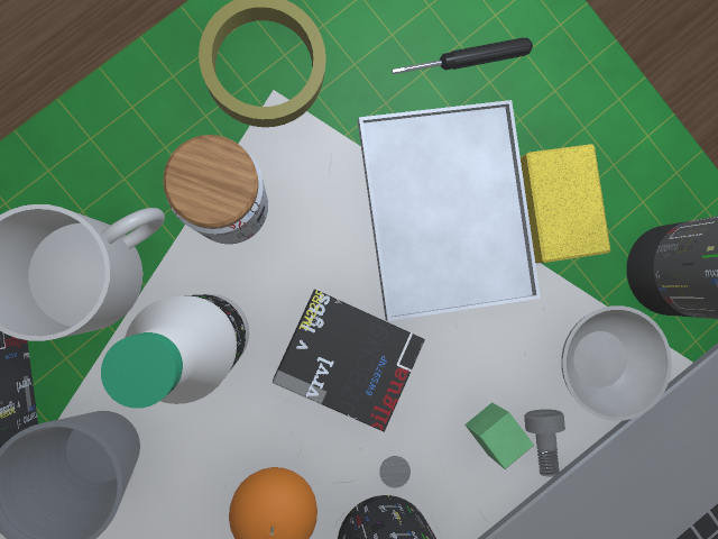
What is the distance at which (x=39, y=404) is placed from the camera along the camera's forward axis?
0.475 meters

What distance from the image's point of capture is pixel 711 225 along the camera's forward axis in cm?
44.0

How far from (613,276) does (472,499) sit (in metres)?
0.216

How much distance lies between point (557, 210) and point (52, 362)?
0.404 metres

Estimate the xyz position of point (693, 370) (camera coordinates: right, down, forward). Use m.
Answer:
(0.276, 0.083, 0.519)

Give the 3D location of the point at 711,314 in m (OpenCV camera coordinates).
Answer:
(0.253, 0.033, 0.453)

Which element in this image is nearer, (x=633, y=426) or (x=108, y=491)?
(x=108, y=491)

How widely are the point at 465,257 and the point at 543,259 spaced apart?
61 mm

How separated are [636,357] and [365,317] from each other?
22.9 centimetres

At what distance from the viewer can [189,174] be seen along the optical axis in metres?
0.375

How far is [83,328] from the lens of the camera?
1.331 feet

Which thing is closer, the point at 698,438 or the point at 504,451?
the point at 504,451

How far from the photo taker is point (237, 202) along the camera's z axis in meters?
0.378

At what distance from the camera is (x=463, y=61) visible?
0.505 m

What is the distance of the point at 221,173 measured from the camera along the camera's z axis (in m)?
0.377

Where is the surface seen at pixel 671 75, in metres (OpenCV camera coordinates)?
(0.710, -0.440, 1.435)

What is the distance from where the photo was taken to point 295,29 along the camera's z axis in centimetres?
49.7

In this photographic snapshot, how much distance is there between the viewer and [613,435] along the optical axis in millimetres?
511

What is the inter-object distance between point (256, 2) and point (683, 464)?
1.634 ft

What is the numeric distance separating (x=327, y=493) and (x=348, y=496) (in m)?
0.017
